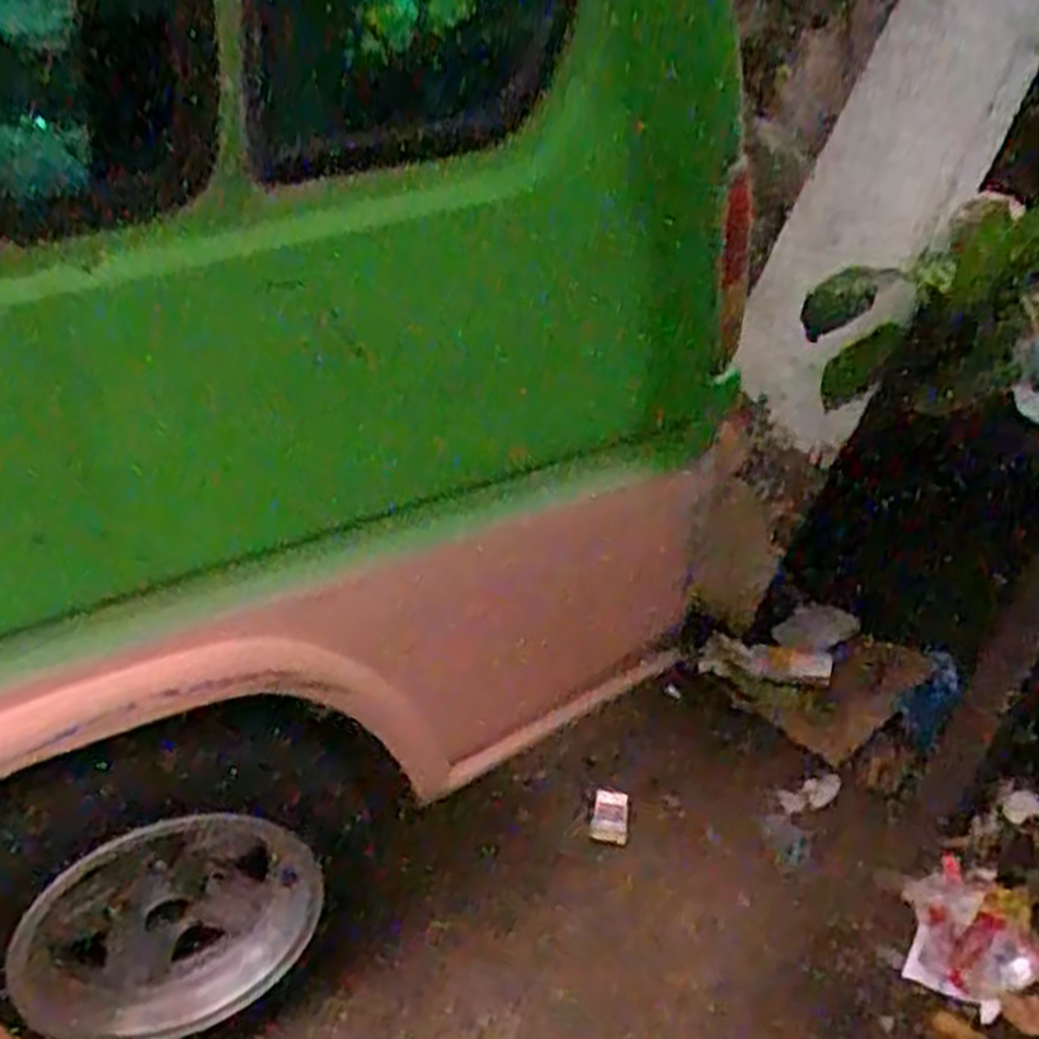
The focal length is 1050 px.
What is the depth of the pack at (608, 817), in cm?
168.0
